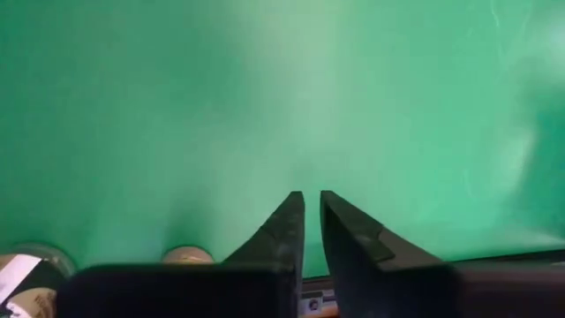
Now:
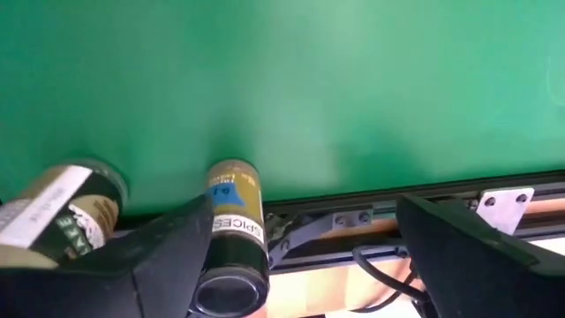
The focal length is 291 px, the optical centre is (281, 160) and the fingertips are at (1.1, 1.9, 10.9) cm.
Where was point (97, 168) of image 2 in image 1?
[47, 255]
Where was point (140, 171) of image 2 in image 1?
[93, 257]
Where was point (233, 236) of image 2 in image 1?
out of view
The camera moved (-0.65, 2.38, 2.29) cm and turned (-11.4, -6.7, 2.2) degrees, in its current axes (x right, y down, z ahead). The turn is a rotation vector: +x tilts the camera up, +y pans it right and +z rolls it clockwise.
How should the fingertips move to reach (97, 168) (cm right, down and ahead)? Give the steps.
Match in image 1: (47, 255)
Lens distortion: small, but there's too little parallax to triangulate reliably
Depth ~ 20.1 cm
Right of the camera = (x - centre x) * depth / focal length = (97 - 281) * 20.1 / 291 = -12.7 cm
Down from the camera = (y - centre y) * depth / focal length = (168 - 160) * 20.1 / 291 = 0.6 cm
Offset = (right, down, depth) - fingertips = (-12.7, 0.6, 20.1) - (1.1, 1.9, 10.9) = (-13.8, -1.3, 9.2) cm
Between the fingers? no
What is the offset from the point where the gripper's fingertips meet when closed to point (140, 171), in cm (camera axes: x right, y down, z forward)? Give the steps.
Match in image 1: (93, 257)
Lens distortion: small
With the camera's turn undone = (93, 257) rotated by (11.4, 6.7, -2.2) degrees = (147, 198)
Disparity in y = 198 - 171 = 27 px
Pixels from centre = 198 - 160 = 38 px
Depth = (focal length * move down - pixels from centre * move ahead) / disparity = (291 * 2.38 - 38 * 2.29) / 27 = (692.58 - 87.02) / 27 = 605.56 / 27 = 22.4 cm
Right of the camera = (x - centre x) * depth / focal length = (140 - 281) * 22.4 / 291 = -10.9 cm
Down from the camera = (y - centre y) * depth / focal length = (171 - 160) * 22.4 / 291 = 0.8 cm
Offset = (right, down, depth) - fingertips = (-10.9, 0.8, 22.4) - (1.1, 1.9, 10.9) = (-12.0, -1.1, 11.5) cm
Between the fingers? no
